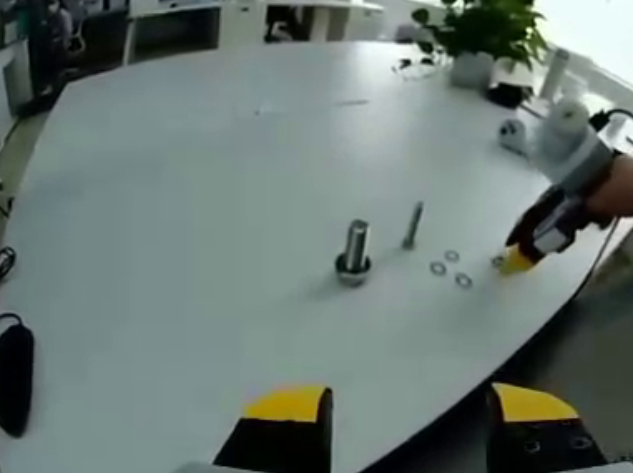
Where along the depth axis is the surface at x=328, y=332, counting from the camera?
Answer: 31.3 cm
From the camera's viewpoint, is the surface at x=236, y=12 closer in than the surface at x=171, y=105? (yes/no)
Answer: No
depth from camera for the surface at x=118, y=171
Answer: 48.9 cm
